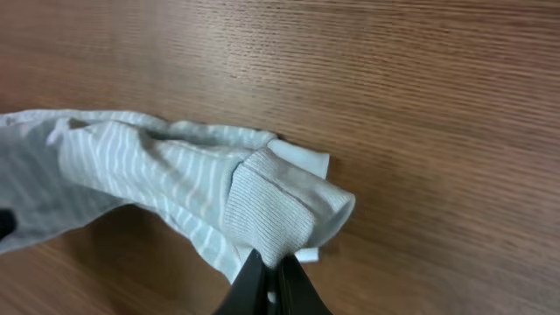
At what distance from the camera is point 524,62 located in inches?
4.79

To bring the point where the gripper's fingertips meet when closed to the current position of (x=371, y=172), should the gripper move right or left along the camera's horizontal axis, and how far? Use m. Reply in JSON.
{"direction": "right", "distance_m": 0.051}

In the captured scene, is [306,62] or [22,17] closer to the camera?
[306,62]

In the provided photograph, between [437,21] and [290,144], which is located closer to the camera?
[437,21]

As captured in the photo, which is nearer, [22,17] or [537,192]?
[537,192]

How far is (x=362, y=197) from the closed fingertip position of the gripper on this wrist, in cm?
7.9

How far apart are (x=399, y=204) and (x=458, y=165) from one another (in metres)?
0.034

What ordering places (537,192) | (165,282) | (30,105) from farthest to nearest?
1. (30,105)
2. (165,282)
3. (537,192)

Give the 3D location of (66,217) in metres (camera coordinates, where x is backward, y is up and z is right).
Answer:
(-0.220, -0.048, -0.166)

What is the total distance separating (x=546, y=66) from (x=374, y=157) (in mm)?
80

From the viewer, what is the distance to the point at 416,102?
0.456 feet

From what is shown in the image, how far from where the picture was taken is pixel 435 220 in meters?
0.145

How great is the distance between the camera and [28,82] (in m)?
0.241

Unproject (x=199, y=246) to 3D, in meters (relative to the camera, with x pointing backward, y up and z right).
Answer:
(-0.194, -0.061, -0.054)

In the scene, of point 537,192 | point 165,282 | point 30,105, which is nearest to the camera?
point 537,192

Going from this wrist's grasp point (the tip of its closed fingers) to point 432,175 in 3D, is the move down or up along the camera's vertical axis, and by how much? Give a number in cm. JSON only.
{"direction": "up", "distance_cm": 2.5}

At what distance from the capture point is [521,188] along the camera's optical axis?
13.0cm

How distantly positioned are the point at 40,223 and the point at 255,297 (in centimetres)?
23.4

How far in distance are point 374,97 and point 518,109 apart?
62 mm

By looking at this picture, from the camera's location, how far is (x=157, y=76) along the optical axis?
0.192 m

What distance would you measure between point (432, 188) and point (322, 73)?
0.270ft

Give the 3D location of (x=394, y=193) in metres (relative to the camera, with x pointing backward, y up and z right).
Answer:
(-0.150, -0.020, 0.062)

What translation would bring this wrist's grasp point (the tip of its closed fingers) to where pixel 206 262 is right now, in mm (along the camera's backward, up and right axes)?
(-109, -42, -50)

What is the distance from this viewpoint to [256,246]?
88 millimetres

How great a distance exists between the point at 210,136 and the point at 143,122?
0.055 m

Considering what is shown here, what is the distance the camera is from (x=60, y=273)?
0.273m

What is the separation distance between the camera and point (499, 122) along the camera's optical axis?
129 mm
